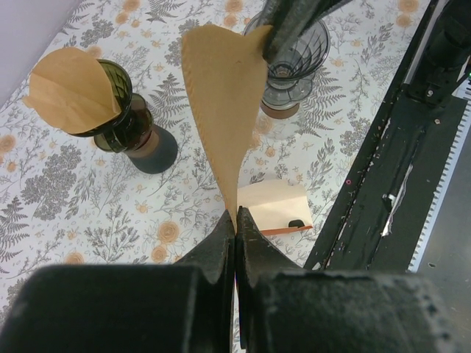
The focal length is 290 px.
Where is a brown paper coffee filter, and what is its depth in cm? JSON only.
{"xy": [71, 92], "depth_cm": 36.7}
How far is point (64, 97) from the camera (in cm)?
36.0
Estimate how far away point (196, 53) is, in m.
0.079
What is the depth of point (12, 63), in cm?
60.9
